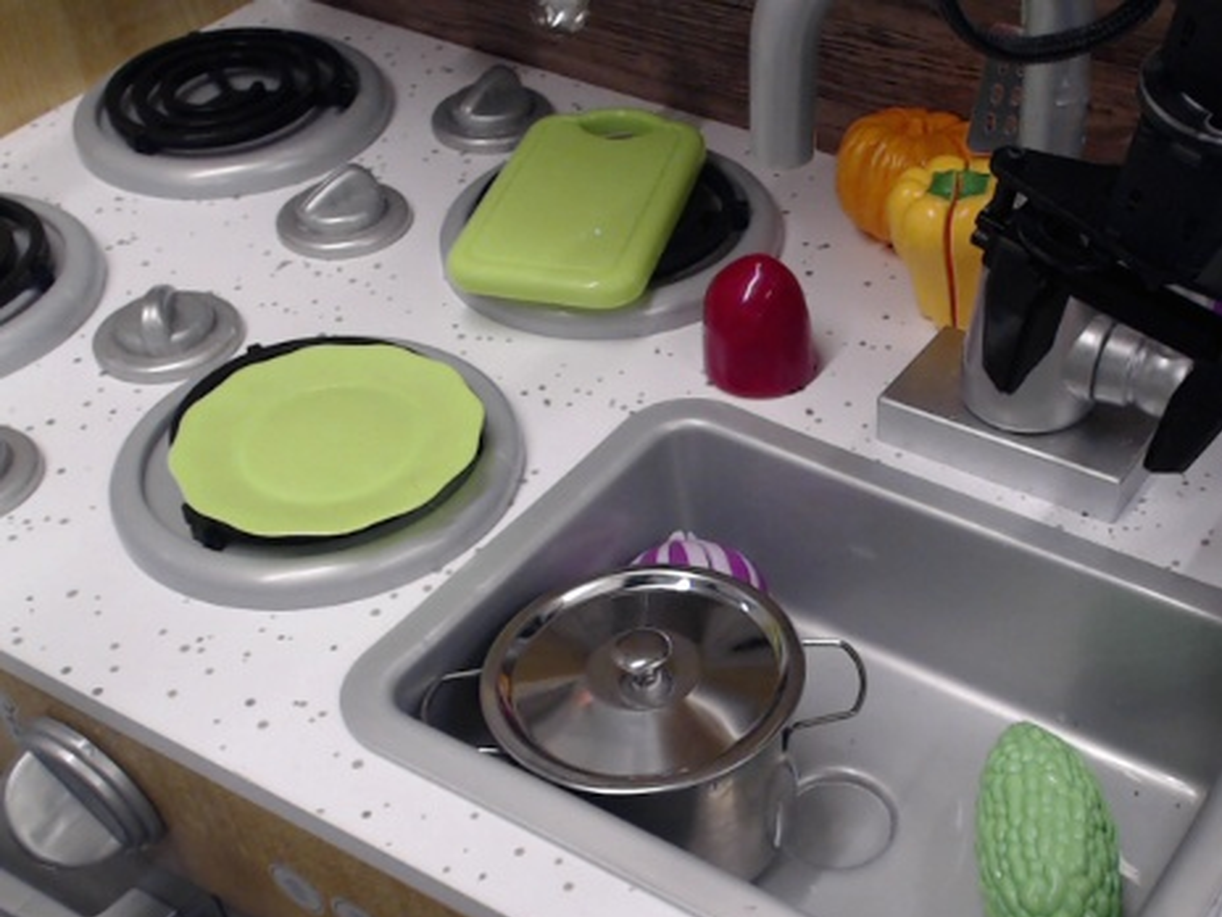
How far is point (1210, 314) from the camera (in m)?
0.44
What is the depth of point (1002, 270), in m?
0.44
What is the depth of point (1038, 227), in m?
0.44
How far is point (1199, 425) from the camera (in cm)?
44.3
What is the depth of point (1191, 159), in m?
0.39
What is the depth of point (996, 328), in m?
0.46
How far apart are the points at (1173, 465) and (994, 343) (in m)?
0.06
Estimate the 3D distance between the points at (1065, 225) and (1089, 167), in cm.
1.8
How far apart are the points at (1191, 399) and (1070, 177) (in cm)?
6.8
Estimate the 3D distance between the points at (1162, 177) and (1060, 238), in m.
0.05
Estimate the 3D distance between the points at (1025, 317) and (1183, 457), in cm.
6.0
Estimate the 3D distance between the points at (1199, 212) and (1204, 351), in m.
0.05
